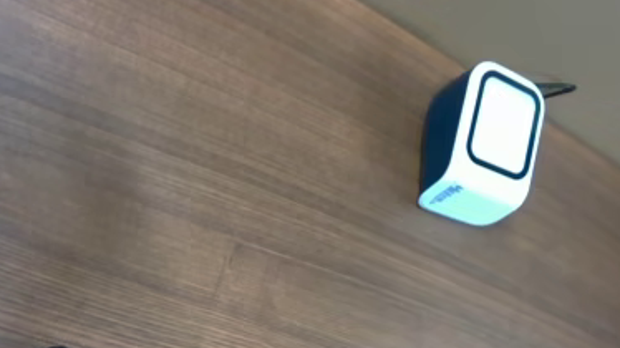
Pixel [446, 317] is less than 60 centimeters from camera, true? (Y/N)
Y
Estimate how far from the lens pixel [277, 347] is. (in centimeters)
Roughly 37.5 centimeters from the viewpoint.
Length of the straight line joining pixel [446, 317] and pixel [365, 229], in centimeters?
Somewhere around 10.4 centimeters.
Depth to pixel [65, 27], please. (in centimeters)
Roughly 39.1 centimeters.
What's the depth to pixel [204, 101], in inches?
About 16.5 inches from the camera.
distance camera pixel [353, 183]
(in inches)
It's roughly 17.9 inches from the lens.
